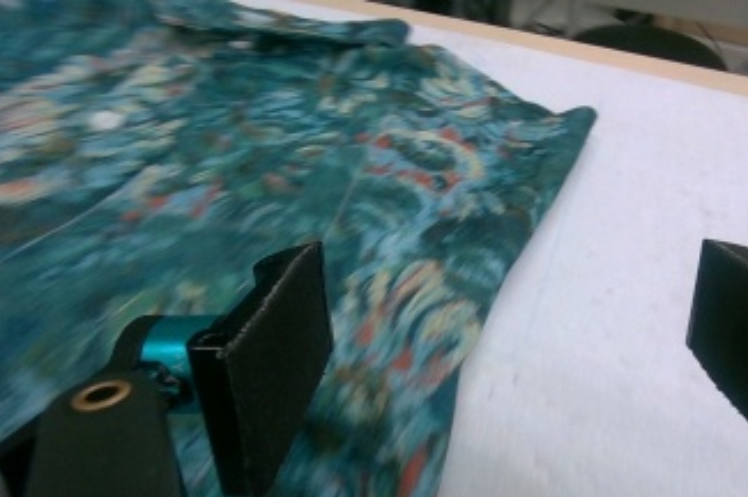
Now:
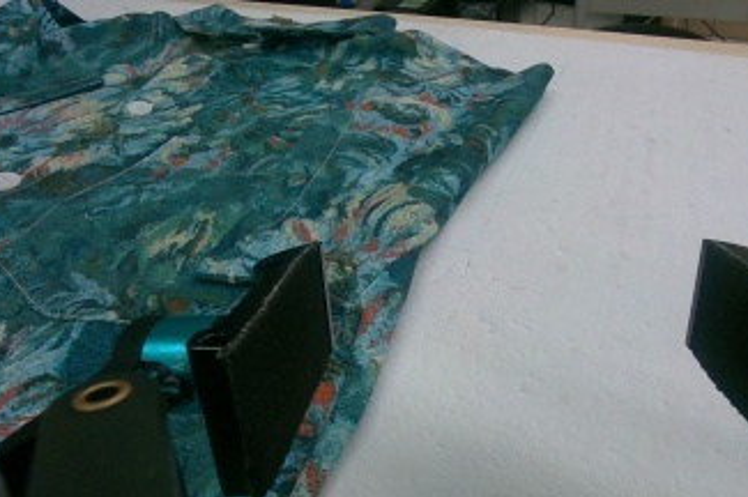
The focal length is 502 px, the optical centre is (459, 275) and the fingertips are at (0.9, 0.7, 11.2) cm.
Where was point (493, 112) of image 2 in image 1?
[535, 170]
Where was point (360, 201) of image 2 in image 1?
[385, 286]
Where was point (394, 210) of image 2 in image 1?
[431, 310]
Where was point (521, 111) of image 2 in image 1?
[565, 169]
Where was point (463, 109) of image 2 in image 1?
[496, 155]
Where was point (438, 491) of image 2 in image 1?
out of view
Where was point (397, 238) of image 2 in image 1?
[435, 349]
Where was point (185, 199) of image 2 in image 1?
[164, 261]
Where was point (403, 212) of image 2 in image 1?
[442, 314]
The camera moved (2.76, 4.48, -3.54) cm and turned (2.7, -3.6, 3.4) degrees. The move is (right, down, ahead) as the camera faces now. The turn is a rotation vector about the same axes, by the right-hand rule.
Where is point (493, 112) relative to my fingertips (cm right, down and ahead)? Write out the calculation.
Same point in image 1: (535, 170)
Lens distortion: small
With the camera's turn undone = (535, 170) rotated by (-2.7, 3.6, -3.4) degrees = (561, 188)
Disparity in y = 188 − 112 = 76 px
Pixels from centre = 188 − 275 = -87 px
Depth = (focal length × move down − pixels from centre × move ahead) ÷ disparity = (502 × 4.48 − (-87) × (-3.54)) ÷ 76 = (2248.96 − 307.98) ÷ 76 = 1940.98 ÷ 76 = 25.5 cm
Right of the camera = (x − centre x) × depth ÷ focal length = (493 − 459) × 25.5 ÷ 502 = 1.7 cm
Down from the camera = (y − centre y) × depth ÷ focal length = (112 − 275) × 25.5 ÷ 502 = -8.3 cm
From the fingertips = (right, down, depth) − fingertips = (1.7, -8.3, 25.5) − (0.9, 0.7, 11.2) = (0.8, -9.0, 14.3) cm
Is that point where the fingertips would close? no
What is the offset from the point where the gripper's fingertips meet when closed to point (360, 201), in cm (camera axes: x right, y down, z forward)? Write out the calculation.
Same point in image 1: (385, 286)
Lens distortion: small
With the camera's turn undone = (385, 286) rotated by (-2.7, 3.6, -3.4) degrees = (418, 313)
Disparity in y = 313 − 201 = 112 px
Pixels from centre = 313 − 275 = 38 px
Depth = (focal length × move down − pixels from centre × move ahead) ÷ disparity = (502 × 4.48 − 38 × (-3.54)) ÷ 112 = (2248.96 − (-134.52)) ÷ 112 = 2383.48 ÷ 112 = 21.3 cm
Right of the camera = (x − centre x) × depth ÷ focal length = (360 − 459) × 21.3 ÷ 502 = -4.2 cm
Down from the camera = (y − centre y) × depth ÷ focal length = (201 − 275) × 21.3 ÷ 502 = -3.1 cm
From the fingertips = (right, down, depth) − fingertips = (-4.2, -3.1, 21.3) − (0.9, 0.7, 11.2) = (-5.1, -3.8, 10.1) cm
Is that point where the fingertips would close? no
